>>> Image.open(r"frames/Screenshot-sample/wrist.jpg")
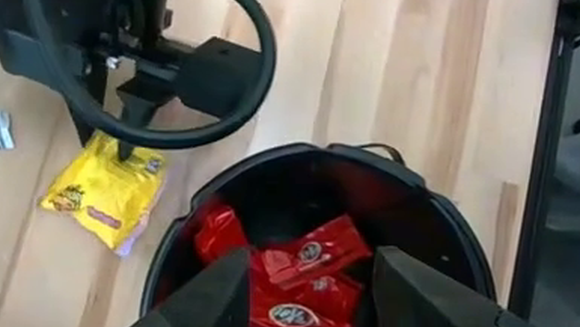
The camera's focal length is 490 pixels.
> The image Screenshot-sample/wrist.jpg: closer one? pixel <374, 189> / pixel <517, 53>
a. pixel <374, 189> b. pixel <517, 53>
a
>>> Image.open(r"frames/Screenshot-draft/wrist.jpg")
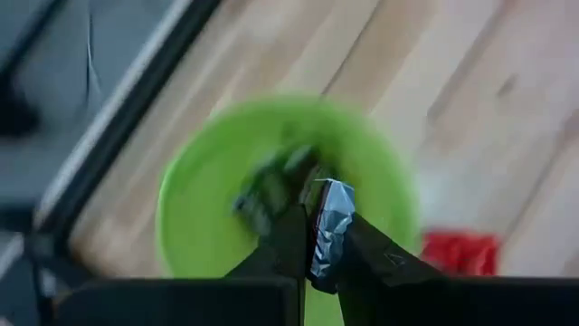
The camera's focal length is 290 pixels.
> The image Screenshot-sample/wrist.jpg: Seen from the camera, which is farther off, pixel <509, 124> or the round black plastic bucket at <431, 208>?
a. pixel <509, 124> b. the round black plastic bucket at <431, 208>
a
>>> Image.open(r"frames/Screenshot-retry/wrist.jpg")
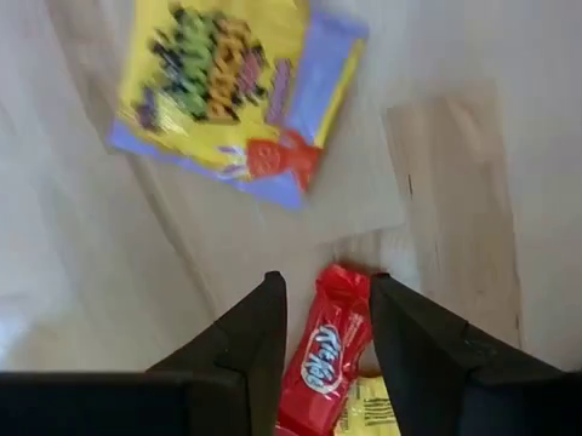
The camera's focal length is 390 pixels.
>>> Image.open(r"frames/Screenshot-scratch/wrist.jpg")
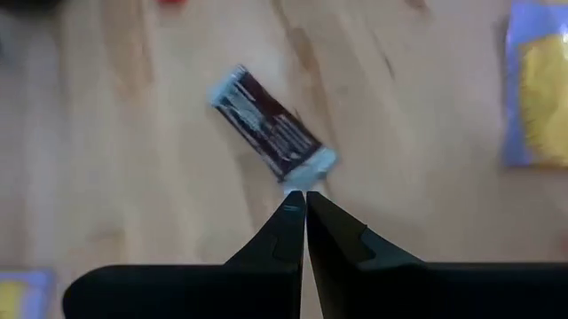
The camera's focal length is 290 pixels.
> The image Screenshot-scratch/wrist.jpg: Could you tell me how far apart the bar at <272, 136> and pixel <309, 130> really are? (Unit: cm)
2.1 cm.
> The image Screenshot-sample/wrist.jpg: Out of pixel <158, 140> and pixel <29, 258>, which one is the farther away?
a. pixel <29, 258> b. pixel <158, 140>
a
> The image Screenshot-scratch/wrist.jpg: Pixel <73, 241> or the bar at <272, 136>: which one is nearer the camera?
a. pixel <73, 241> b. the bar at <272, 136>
b
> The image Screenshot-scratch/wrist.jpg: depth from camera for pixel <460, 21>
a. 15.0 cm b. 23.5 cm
a
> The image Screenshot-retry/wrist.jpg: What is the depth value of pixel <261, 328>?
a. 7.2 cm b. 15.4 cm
a
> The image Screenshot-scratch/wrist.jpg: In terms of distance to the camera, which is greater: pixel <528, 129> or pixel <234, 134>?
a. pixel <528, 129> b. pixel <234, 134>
b
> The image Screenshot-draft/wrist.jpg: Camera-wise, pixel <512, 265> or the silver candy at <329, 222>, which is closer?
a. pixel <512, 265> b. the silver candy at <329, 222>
b
